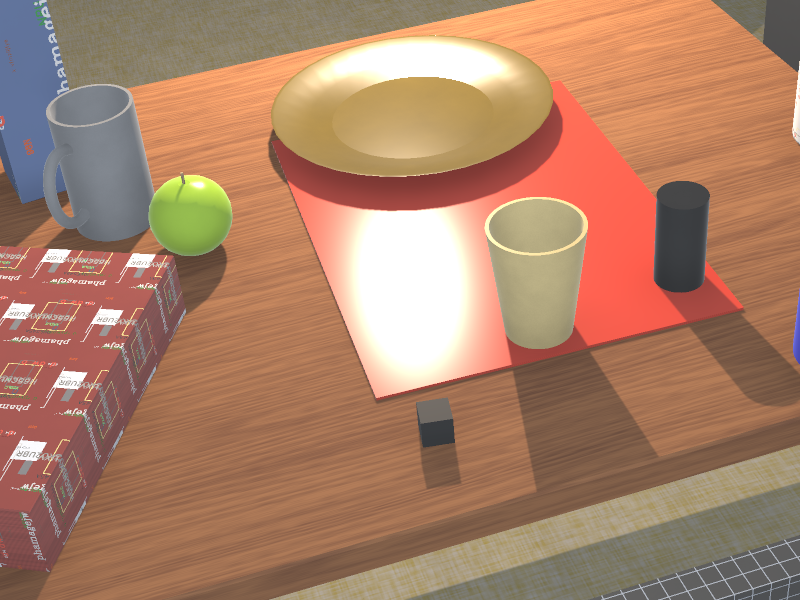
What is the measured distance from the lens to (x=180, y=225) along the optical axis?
110.8 centimetres

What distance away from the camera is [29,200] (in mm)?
1237

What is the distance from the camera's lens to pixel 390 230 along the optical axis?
115.2 cm

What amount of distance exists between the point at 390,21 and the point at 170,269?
186.1 centimetres

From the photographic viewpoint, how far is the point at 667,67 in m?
1.34

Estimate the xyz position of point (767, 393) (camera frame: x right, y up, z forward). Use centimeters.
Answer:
(25.7, -6.5, 95.9)

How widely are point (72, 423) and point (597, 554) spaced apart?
89.0 centimetres

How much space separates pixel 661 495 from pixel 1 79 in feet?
3.15

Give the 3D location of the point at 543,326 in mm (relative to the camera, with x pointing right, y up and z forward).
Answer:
(104, -19, 997)

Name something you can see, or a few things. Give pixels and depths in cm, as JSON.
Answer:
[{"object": "cylinder", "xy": [681, 236], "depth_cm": 102.1}, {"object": "cube", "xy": [435, 422], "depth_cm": 93.1}]

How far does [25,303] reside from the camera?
40.16 inches

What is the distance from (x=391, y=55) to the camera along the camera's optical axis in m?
1.37

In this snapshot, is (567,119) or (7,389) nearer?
(7,389)

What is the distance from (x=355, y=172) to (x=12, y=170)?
30.5 cm

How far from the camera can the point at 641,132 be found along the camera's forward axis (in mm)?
1248

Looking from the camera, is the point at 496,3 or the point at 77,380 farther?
the point at 496,3

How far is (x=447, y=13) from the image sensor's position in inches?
111.37

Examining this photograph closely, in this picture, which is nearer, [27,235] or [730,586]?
[730,586]
